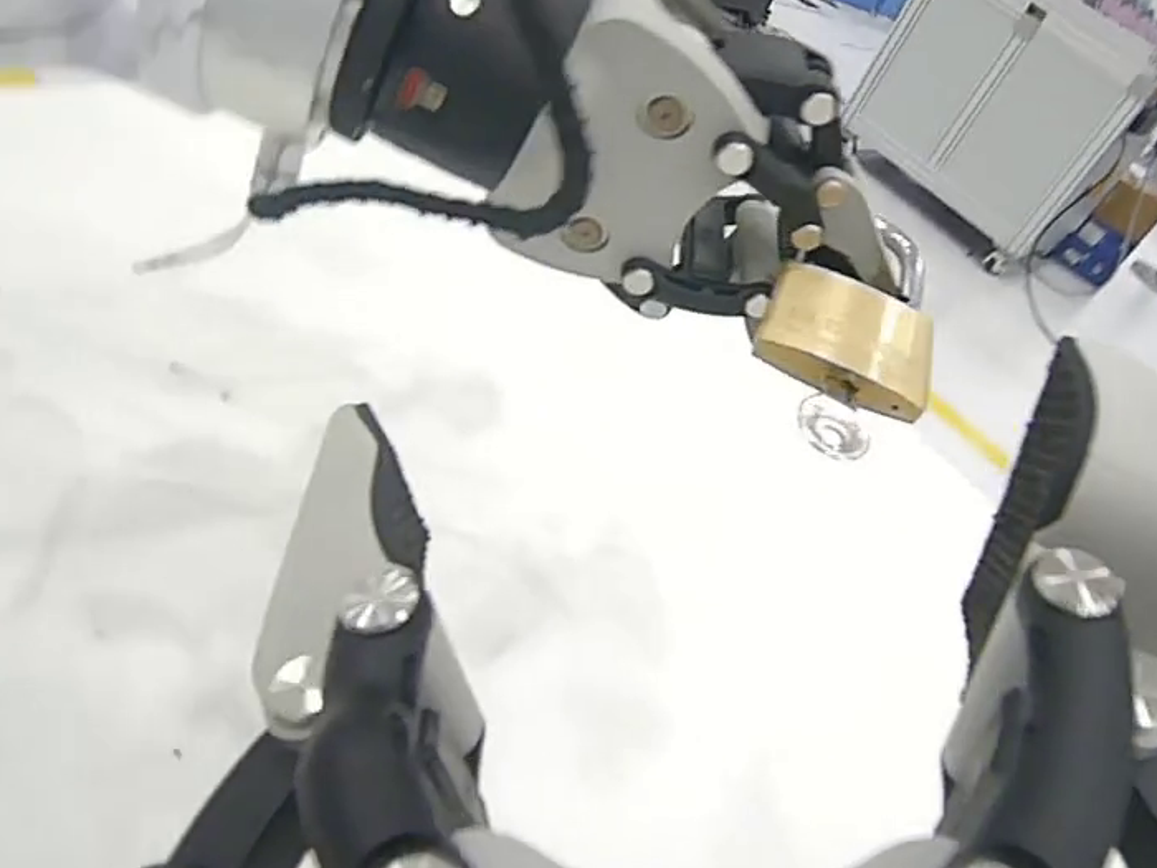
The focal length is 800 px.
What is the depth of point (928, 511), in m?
0.455
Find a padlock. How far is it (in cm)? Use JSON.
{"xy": [850, 343], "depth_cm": 19.7}
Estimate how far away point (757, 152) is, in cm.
18.6
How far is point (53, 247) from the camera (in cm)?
32.0
